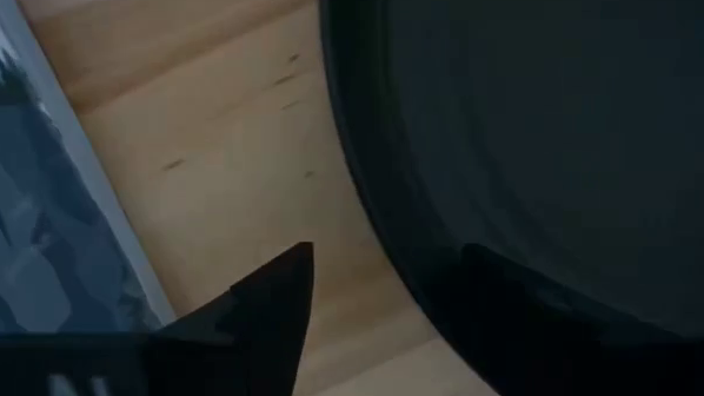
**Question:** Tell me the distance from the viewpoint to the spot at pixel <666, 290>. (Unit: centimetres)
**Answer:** approximately 12 centimetres

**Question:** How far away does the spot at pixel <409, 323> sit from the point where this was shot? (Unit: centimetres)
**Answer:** approximately 12 centimetres

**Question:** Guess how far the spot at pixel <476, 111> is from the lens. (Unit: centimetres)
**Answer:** approximately 12 centimetres

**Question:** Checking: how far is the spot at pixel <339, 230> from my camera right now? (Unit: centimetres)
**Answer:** approximately 12 centimetres

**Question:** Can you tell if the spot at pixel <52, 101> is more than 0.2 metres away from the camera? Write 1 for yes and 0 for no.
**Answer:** 0

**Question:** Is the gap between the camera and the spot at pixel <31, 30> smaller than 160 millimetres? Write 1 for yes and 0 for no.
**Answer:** 1

